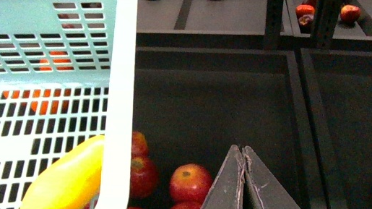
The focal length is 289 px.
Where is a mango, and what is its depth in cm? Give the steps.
Position in the image: (62, 186)
Edges: (49, 167), (83, 208)
Apparent span = √((83 − 49)² + (208 − 167)²) = 53 px
True span ≈ 5.6 cm
Depth = focal length × true span / apparent span = 289 × 5.6 / 53 = 30.5 cm
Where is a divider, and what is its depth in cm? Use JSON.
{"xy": [314, 154], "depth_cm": 57.4}
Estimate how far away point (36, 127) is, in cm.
38.3
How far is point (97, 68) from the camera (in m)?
0.404
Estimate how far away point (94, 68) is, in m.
0.419
